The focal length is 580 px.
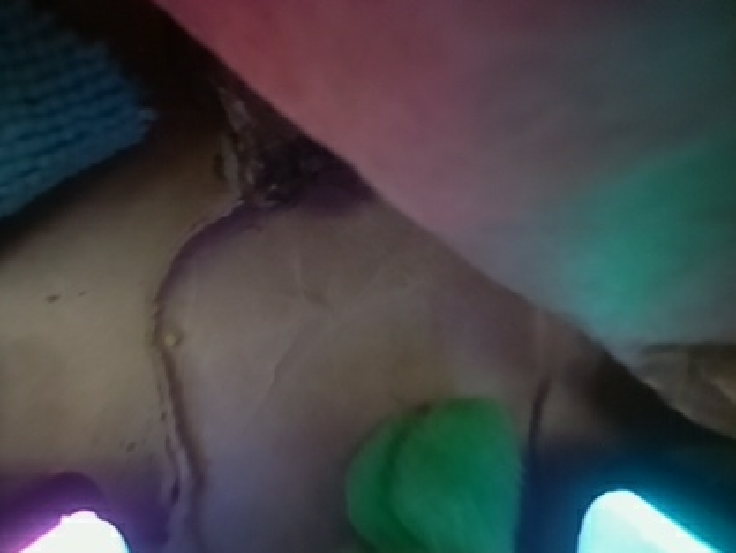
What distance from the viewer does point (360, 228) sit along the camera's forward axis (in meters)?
0.088

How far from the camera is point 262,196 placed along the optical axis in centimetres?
8.4

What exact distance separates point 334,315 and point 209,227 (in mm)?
23

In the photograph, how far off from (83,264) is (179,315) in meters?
0.015

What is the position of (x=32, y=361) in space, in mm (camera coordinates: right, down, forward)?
(-46, 12, 76)

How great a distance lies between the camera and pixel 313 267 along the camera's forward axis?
0.087m

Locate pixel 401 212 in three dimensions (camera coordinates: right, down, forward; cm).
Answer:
(0.5, -0.9, 8.7)

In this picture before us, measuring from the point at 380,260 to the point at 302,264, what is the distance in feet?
0.038

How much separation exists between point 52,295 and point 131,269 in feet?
0.038

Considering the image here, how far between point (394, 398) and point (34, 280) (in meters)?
0.055

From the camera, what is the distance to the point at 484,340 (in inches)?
3.60

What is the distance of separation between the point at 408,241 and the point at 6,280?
0.189 ft

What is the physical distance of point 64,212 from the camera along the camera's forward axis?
0.078m

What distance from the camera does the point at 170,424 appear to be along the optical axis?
0.268 feet

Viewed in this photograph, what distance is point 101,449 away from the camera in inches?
3.10

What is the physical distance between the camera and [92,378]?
7.9cm

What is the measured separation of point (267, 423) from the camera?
86mm

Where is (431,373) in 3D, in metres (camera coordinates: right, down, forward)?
(0.010, 0.015, 0.091)
